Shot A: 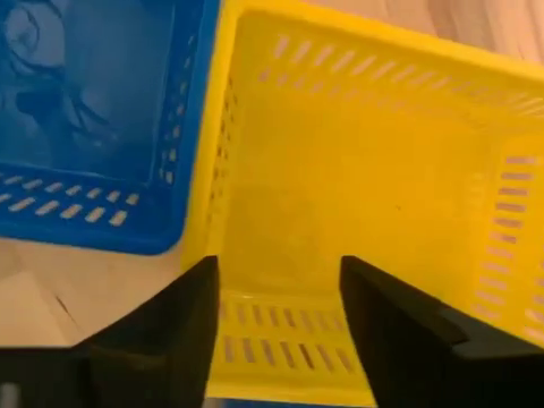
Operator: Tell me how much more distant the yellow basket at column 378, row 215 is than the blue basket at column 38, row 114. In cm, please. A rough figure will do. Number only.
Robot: 4
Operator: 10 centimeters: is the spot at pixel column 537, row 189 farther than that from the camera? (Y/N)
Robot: Y
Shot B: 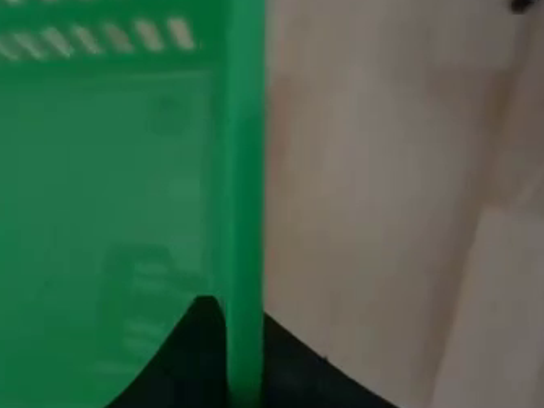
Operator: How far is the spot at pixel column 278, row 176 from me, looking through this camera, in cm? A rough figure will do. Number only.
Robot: 33
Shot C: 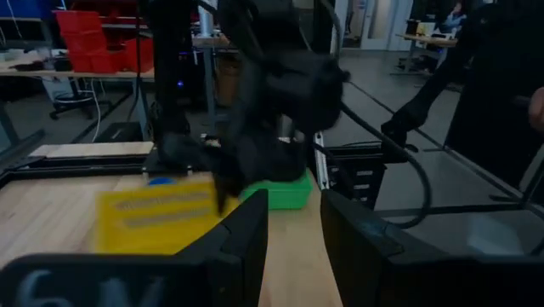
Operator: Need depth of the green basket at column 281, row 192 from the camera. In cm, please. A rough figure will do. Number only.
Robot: 57
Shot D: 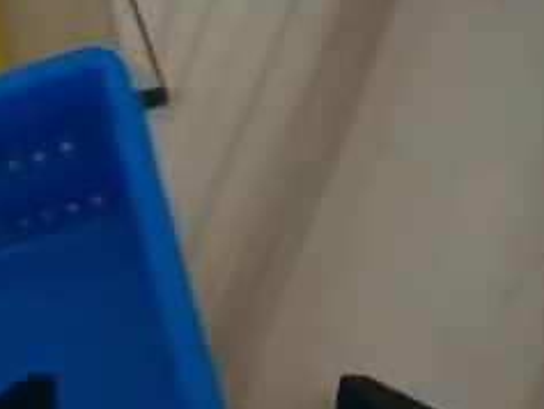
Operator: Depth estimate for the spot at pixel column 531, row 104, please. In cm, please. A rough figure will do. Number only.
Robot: 38
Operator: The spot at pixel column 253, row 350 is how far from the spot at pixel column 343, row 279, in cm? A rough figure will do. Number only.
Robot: 5
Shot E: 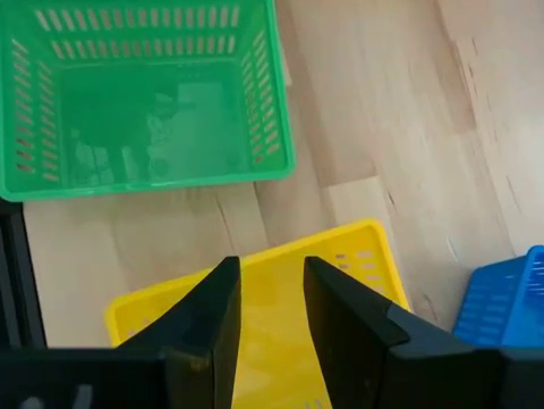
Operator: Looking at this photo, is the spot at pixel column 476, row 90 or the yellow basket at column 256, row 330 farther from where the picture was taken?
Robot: spot at pixel column 476, row 90
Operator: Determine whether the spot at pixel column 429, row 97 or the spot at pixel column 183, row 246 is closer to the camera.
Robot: spot at pixel column 183, row 246
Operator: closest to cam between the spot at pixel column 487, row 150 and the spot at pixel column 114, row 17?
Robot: spot at pixel column 114, row 17
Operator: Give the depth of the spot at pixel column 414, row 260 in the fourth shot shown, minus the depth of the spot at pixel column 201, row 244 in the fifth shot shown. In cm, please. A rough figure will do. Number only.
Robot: 11
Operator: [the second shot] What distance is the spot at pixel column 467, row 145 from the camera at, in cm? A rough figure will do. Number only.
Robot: 32
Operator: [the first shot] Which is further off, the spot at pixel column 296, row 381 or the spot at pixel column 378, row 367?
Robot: spot at pixel column 296, row 381
